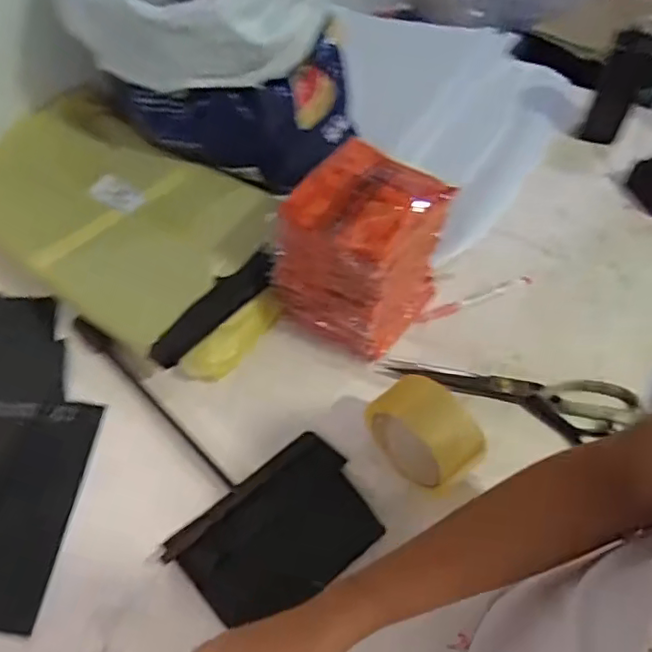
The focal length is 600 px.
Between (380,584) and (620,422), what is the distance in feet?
1.11

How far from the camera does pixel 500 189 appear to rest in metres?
1.06

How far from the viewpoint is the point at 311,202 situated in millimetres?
583

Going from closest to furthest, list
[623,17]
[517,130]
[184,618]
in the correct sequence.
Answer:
[184,618] → [517,130] → [623,17]

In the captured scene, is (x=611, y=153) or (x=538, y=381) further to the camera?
(x=611, y=153)

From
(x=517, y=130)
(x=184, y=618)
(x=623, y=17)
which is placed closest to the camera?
(x=184, y=618)

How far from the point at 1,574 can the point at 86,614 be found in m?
0.19

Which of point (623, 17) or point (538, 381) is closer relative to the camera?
point (538, 381)

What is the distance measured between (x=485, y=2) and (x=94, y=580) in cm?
144.2

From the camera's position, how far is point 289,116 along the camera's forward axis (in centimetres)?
71.3

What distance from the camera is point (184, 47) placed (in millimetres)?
610

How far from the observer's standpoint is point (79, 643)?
46.9 cm

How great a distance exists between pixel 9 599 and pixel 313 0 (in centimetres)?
70.3

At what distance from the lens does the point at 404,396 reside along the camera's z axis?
0.54 meters

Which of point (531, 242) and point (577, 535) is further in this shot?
point (531, 242)

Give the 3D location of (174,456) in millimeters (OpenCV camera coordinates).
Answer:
(-150, 129, 573)

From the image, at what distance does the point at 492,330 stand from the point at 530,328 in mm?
43

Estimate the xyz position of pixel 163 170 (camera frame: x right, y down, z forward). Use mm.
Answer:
(-206, -195, 752)

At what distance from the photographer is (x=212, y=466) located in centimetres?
57.1

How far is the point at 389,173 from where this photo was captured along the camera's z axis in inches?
23.78

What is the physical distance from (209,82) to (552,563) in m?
0.56

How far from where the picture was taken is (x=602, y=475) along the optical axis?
0.39 metres

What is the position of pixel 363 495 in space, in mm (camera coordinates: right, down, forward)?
(34, 159, 551)
